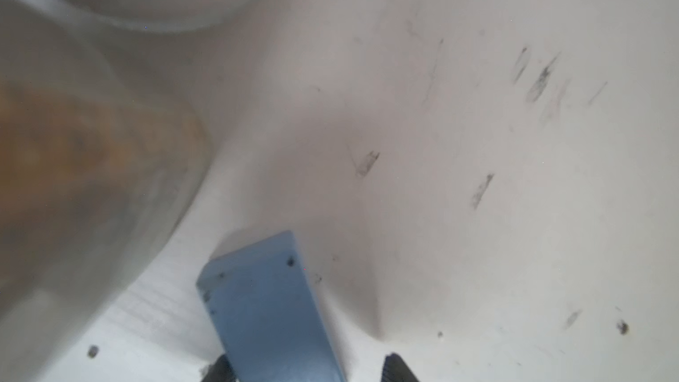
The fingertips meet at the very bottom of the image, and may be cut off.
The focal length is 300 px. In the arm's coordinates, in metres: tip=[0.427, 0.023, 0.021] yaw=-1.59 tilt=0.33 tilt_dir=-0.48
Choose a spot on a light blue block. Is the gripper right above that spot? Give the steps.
Light blue block: at (275, 344)
Where the gripper would land: (307, 368)
Error right in the image ~ -0.010 m
Error up in the image ~ 0.015 m
Image right, in the arm's axes = (cos(yaw), sin(yaw)) = (cos(-1.59), sin(-1.59)) = (-0.019, -1.000)
Image up, in the arm's axes = (-sin(yaw), cos(yaw)) = (1.000, -0.019)
Move = error right * image right + error up * image up = -0.010 * (-0.019, -1.000) + 0.015 * (1.000, -0.019) = (0.015, 0.010) m
Target = tip + move = (0.427, 0.023) + (0.015, 0.010) = (0.442, 0.033) m
Distance to move = sqrt(0.015**2 + 0.010**2) = 0.018 m
Lined up (within 0.02 m)? 0.018 < 0.02, so yes
